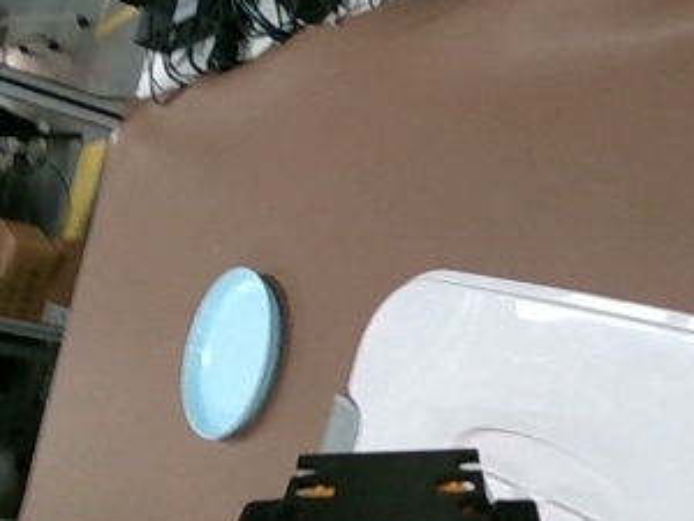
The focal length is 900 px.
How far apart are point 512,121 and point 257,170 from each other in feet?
1.446

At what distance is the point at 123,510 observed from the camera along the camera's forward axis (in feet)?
3.828

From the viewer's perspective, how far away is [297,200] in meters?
0.990

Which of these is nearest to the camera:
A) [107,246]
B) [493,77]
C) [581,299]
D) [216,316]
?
[581,299]

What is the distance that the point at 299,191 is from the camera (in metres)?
0.991

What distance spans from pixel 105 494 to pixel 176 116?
0.538 meters

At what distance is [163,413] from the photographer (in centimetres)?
114.1

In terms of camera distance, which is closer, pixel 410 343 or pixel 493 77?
pixel 410 343

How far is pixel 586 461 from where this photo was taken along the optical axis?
1.290 feet

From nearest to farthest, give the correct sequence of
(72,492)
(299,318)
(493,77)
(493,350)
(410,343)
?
1. (493,350)
2. (410,343)
3. (493,77)
4. (299,318)
5. (72,492)

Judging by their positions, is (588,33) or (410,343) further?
(588,33)

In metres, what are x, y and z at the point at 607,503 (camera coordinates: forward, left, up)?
(0.379, -0.112, -0.104)

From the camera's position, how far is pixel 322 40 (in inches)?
40.74

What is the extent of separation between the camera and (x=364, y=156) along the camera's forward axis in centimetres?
89.9

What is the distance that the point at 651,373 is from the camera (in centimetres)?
37.4

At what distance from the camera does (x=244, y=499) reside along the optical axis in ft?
3.057

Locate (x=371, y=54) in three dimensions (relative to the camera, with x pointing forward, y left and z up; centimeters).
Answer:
(93.8, -2.7, 21.7)

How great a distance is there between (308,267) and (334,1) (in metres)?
0.323

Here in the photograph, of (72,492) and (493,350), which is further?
(72,492)

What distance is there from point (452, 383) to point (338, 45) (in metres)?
0.610

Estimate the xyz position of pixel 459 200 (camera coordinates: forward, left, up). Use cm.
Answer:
(75.7, -9.7, 5.2)

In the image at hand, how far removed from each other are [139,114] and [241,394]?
2.273 feet

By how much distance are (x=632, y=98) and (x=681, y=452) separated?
0.335 metres
